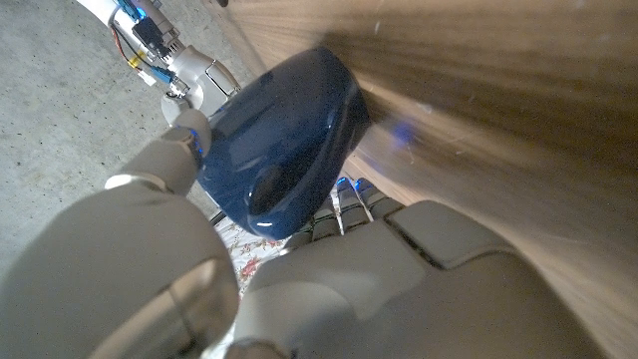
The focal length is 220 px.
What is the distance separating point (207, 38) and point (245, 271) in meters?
0.70

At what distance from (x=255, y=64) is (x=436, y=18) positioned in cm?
51.0

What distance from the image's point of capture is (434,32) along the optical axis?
6.8 cm

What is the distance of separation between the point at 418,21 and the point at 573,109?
0.150ft

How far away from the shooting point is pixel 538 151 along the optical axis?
64 millimetres

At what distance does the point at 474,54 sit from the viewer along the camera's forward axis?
6.2cm

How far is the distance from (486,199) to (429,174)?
0.111 ft

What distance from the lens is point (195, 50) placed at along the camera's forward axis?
338 millimetres

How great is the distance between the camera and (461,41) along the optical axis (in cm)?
6.3

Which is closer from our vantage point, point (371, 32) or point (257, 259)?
point (371, 32)

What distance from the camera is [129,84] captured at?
0.68m

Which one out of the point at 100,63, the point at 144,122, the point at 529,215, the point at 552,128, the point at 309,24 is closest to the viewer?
the point at 552,128

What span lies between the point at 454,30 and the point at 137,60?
40.0cm

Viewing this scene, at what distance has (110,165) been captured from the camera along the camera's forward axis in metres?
0.76

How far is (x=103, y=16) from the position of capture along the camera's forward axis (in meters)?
0.28

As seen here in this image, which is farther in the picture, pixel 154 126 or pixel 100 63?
pixel 154 126

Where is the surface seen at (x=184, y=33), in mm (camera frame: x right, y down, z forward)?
(-401, -431, 692)

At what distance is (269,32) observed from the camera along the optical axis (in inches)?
8.99

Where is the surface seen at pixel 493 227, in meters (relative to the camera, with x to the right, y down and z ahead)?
(0.086, 0.019, 0.107)

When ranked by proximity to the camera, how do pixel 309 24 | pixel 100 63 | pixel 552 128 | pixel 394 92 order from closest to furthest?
pixel 552 128 → pixel 394 92 → pixel 309 24 → pixel 100 63

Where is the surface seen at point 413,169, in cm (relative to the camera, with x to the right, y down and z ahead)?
(6.3, -0.9, 14.2)

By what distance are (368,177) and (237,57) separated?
2.394 ft

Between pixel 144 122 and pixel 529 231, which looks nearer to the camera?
pixel 529 231
